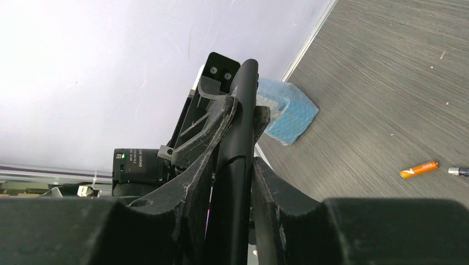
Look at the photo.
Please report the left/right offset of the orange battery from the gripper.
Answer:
24.5 cm to the right
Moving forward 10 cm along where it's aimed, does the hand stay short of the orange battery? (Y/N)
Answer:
N
